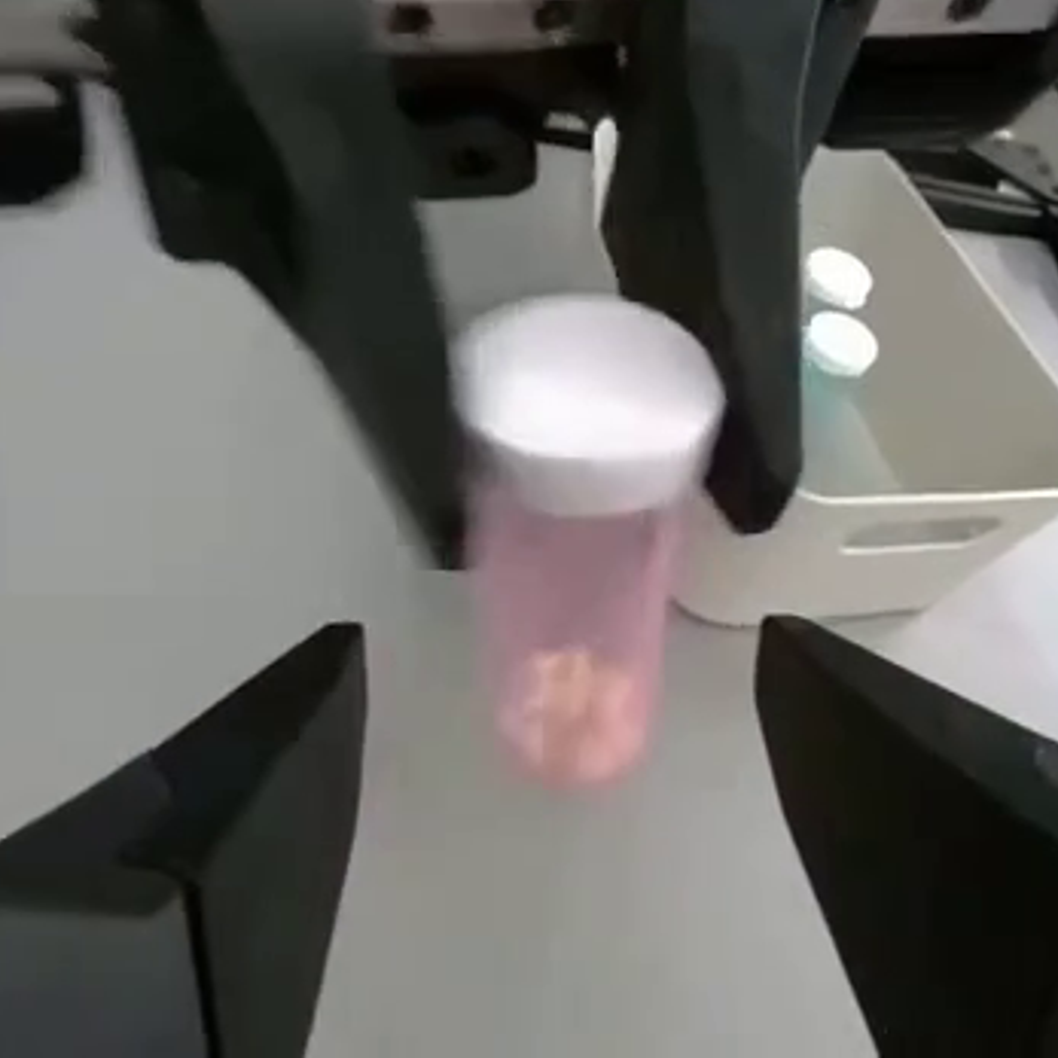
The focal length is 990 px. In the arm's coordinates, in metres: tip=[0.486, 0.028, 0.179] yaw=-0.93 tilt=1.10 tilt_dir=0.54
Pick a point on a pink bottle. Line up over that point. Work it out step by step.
Pink bottle: at (580, 541)
Spot straight below the gripper: (580, 668)
Error right in the image ~ -0.004 m
Error up in the image ~ 0.004 m
Image right, in the arm's axes = (cos(yaw), sin(yaw)) = (cos(-0.93), sin(-0.93)) = (0.598, -0.802)
Image up, in the arm's axes = (-sin(yaw), cos(yaw)) = (0.802, 0.598)
Move = error right * image right + error up * image up = -0.004 * (0.598, -0.802) + 0.004 * (0.802, 0.598) = (0.001, 0.006) m
New position = tip + move = (0.486, 0.028) + (0.001, 0.006) = (0.487, 0.034) m
Distance to move = sqrt(0.001**2 + 0.006**2) = 0.006 m
Already lined up (within 0.02 m)? 0.006 < 0.02, so yes
